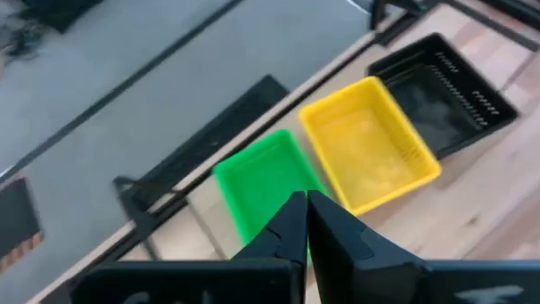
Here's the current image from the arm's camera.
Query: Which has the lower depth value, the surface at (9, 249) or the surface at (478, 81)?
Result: surface at (478, 81)
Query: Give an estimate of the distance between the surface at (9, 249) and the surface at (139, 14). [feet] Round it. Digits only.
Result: 6
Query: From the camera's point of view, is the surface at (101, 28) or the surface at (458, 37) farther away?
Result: surface at (101, 28)
